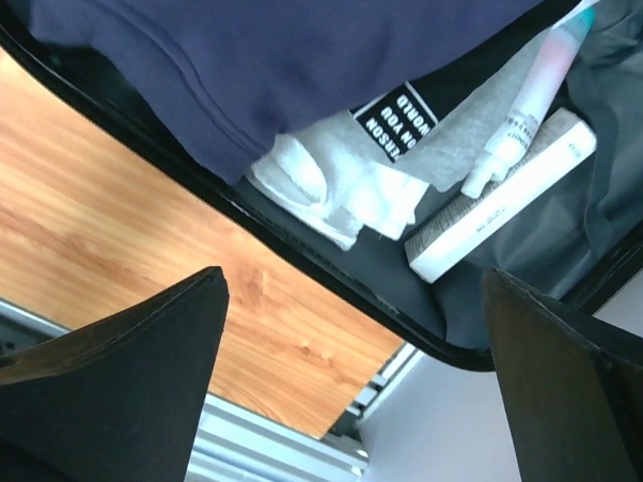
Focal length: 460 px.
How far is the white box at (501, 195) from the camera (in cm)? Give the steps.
True size: about 16.4 cm
Edges: (413, 271), (585, 123)
Apparent size = sqrt((585 - 413)^2 + (271 - 123)^2) = 227 px
Distance from the camera = focal length * true size / apparent size = 460 * 16.4 / 227 = 33.2 cm
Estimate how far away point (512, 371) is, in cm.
12.0
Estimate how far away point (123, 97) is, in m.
0.23
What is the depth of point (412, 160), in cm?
28.7
